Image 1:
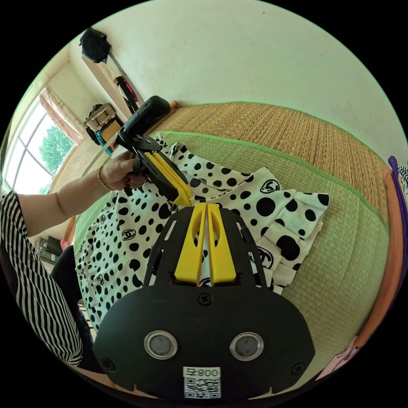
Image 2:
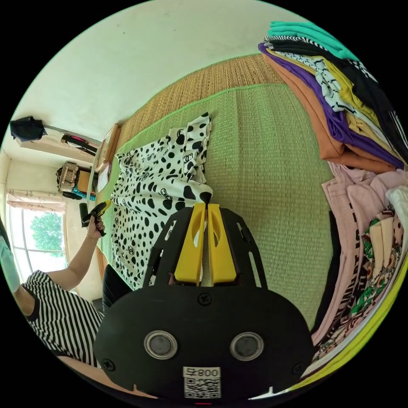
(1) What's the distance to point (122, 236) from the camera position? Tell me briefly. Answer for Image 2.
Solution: 57.4 centimeters from the camera.
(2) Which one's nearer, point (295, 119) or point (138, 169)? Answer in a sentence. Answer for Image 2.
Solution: That would be point (295, 119).
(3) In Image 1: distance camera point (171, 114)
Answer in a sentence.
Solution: Its depth is about 73.0 centimeters.
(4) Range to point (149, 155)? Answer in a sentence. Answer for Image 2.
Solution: It's 48.9 centimeters away.
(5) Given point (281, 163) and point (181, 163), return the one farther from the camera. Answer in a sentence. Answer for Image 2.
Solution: I'd go with point (181, 163).
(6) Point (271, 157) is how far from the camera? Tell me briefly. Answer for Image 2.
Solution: Somewhere near 23.9 centimeters.
